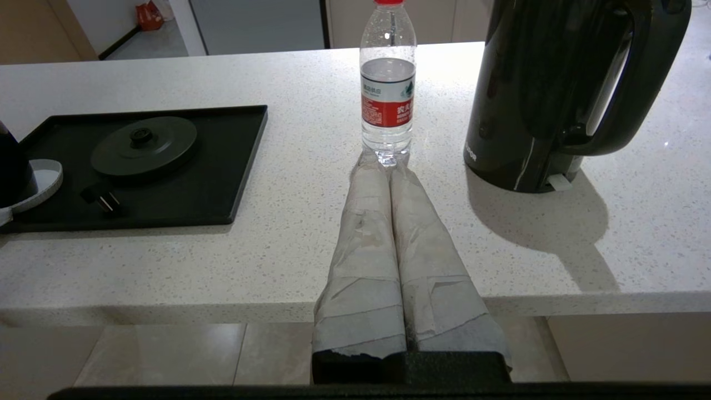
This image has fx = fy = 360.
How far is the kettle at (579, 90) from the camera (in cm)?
31.7
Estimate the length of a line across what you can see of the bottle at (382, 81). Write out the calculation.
Real span ≈ 5.7 cm
Endpoints: (361, 81), (413, 83)
Span in the image = √((413 - 361)² + (83 - 81)²) = 52 px
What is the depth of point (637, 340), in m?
0.790
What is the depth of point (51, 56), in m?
2.354
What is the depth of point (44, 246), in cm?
38.0
